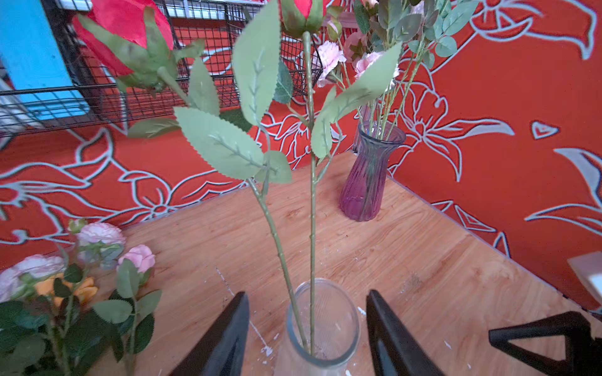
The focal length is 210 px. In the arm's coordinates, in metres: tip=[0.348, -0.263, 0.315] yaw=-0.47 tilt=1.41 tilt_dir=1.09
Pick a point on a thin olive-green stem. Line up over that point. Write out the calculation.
Thin olive-green stem: at (306, 33)
Going straight down, the gripper lands: below the image
Offset right in the image: about -0.005 m
Offset up in the image: about 0.151 m
Image right, in the arm's axes = (cos(yaw), sin(yaw)) = (cos(-0.47), sin(-0.47)) = (0.892, -0.453)
Image up, in the arm's axes = (-sin(yaw), cos(yaw)) = (0.453, 0.892)
Move = offset right * image right + offset up * image up = -0.005 * (0.892, -0.453) + 0.151 * (0.453, 0.892) = (0.064, 0.137) m
New position = tip + move = (0.348, -0.263) + (0.064, 0.137) = (0.412, -0.126) m
Distance to move = sqrt(0.064^2 + 0.137^2) = 0.151 m
Lined up before the move (within 0.02 m)? 0.151 >= 0.02, so no
